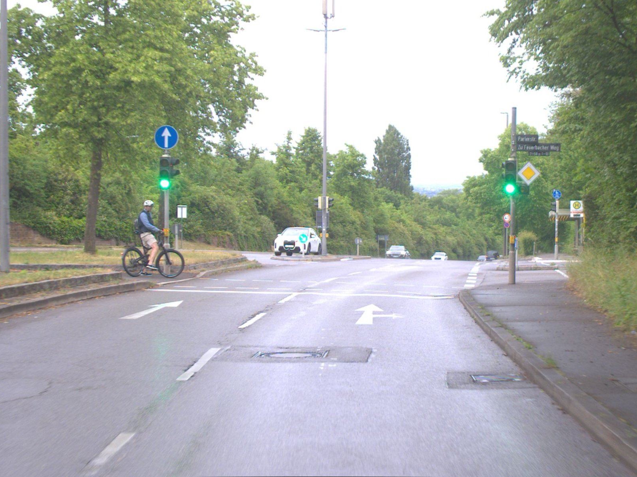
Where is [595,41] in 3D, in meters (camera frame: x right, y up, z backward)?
(4.62, 3.27, -22.76)

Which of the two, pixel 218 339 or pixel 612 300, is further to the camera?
pixel 612 300

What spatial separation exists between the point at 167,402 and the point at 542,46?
62.0ft

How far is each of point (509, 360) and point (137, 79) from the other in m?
20.8

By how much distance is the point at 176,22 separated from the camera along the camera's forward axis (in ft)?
121

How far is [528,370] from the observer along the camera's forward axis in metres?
13.5

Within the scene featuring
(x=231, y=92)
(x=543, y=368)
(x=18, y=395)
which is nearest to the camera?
(x=18, y=395)

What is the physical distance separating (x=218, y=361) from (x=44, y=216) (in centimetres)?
6133

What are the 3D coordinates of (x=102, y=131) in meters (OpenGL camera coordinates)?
(-5.44, 2.67, -34.20)

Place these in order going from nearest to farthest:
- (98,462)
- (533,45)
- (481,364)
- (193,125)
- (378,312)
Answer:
1. (98,462)
2. (481,364)
3. (378,312)
4. (533,45)
5. (193,125)

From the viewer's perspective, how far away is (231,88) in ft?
139

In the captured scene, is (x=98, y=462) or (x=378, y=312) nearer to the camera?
(x=98, y=462)

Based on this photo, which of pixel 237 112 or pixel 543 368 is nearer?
pixel 543 368

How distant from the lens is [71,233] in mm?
75469

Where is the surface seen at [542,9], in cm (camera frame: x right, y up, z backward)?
(453, 460, -2759)

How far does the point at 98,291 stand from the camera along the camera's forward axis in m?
24.4

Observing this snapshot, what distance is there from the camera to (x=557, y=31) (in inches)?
901

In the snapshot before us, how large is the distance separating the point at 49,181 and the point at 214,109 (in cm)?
3489

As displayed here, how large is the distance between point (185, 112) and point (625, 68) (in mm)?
15667

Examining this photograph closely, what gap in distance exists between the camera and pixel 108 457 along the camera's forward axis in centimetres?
835

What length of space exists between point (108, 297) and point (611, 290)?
30.2 feet

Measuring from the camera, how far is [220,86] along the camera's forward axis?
137ft

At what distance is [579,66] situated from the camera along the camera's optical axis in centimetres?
2632
